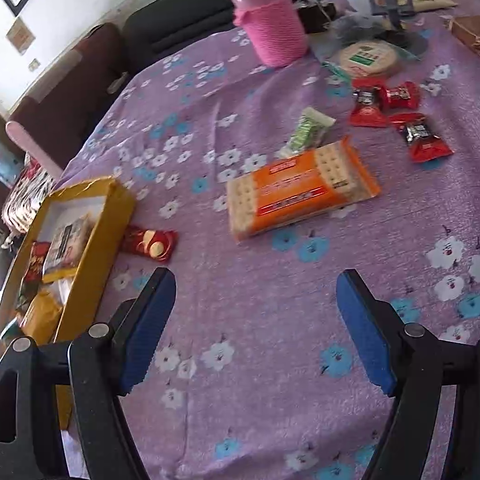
From which side of the photo should a sideways-moving cover start so that the orange cracker pack stays visible longer than the red packet near 424,144, left or right?
right

If a spotlight crossed the photo starting at the right edge, would it light the orange cracker pack after or before lighting the centre?
before

Turning the photo upside down by flipping it top to bottom, on which side would the red packet near 424,144 appear, left or right?
right

